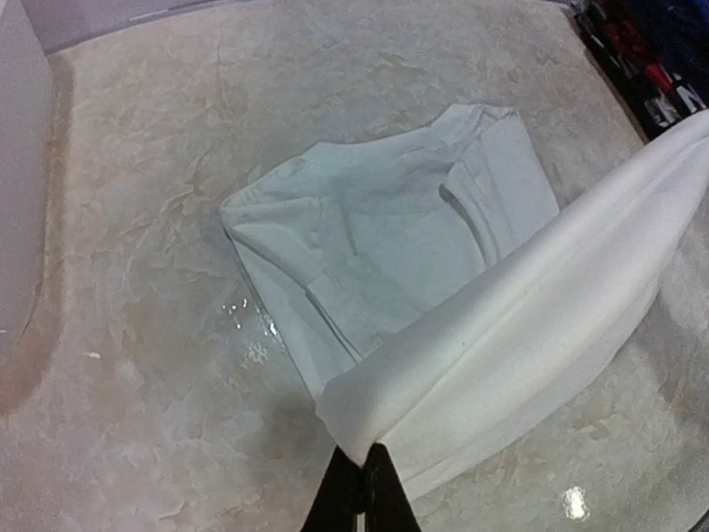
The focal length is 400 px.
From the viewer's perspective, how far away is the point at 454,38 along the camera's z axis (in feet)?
1.214

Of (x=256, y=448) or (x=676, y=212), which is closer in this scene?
(x=676, y=212)

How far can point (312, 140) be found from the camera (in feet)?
1.019

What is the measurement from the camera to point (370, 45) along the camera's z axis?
0.347 metres

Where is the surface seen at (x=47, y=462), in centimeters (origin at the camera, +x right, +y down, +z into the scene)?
(-23.1, 14.9, 21.4)

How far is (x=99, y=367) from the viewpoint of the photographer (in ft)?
0.791

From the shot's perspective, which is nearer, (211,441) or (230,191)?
(211,441)

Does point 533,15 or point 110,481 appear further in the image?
point 533,15

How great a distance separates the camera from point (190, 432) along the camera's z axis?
0.243 metres

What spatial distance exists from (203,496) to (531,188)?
14.42 inches

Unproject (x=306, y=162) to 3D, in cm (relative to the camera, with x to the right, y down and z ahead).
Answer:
(-3.8, -8.1, 30.5)

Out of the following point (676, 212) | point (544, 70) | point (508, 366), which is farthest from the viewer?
point (544, 70)

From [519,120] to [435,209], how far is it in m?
0.145

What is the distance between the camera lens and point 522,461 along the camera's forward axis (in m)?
0.273

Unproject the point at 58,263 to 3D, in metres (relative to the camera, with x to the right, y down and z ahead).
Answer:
(-0.231, -0.001, 0.252)

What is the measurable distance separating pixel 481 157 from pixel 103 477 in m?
0.400

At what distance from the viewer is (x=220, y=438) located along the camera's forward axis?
245 millimetres

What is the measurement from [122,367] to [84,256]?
90 mm

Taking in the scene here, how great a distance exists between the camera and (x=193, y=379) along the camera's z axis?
9.93 inches

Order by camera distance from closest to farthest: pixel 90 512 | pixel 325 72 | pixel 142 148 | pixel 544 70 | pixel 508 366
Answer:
pixel 508 366, pixel 90 512, pixel 142 148, pixel 325 72, pixel 544 70

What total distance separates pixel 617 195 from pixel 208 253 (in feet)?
0.832

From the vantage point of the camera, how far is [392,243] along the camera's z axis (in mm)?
299

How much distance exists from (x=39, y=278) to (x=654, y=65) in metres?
0.638
